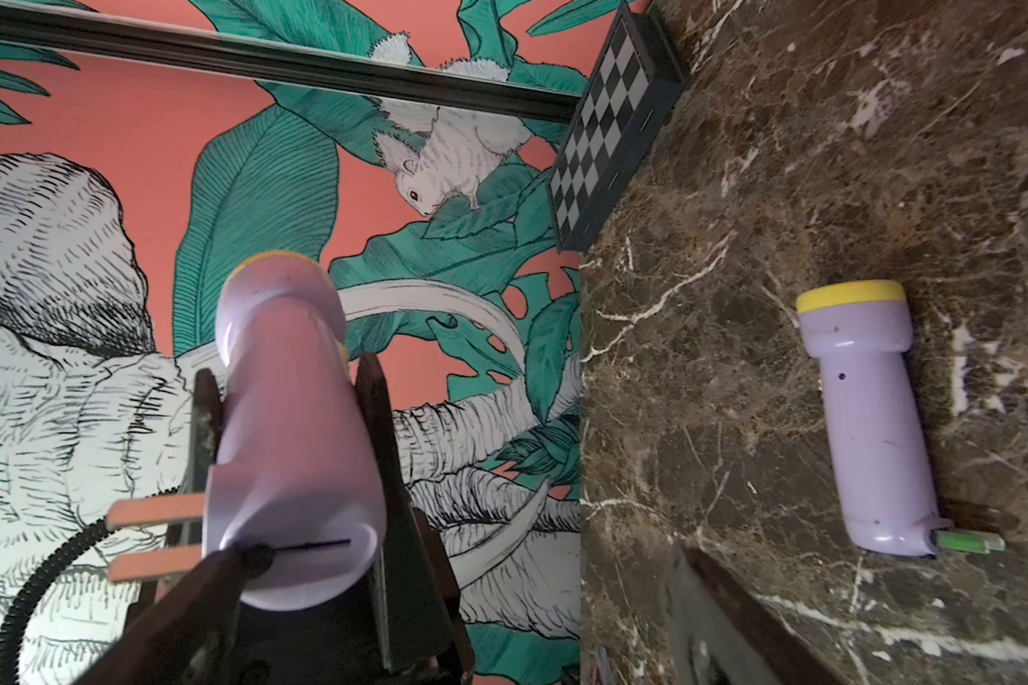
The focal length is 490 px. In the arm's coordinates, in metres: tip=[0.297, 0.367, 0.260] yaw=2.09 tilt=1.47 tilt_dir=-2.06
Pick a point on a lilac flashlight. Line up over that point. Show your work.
Lilac flashlight: pixel (855, 319)
Where the gripper would land: (454, 571)
Gap right in the picture ≈ -0.070 m (as if seen from straight overhead; perspective puts the point's pixel right of the landing spot)
Gap up in the picture ≈ 0.110 m
Picture right, in the arm's axes = (cos(yaw), sin(yaw)) = (cos(2.09), sin(2.09)) = (-0.496, 0.868)
Picture up, in the arm's axes = (-sin(yaw), cos(yaw)) = (-0.868, -0.496)
Move = gap right * picture right + gap up * picture up = -0.070 * (-0.496, 0.868) + 0.110 * (-0.868, -0.496) = (-0.061, -0.115) m
Target = tip + move = (0.297, 0.367) + (-0.061, -0.115) = (0.236, 0.252) m
Length of the move = sqrt((-0.061)^2 + (-0.115)^2) = 0.130 m
Lined up already (within 0.02 m)? 0.130 >= 0.02, so no
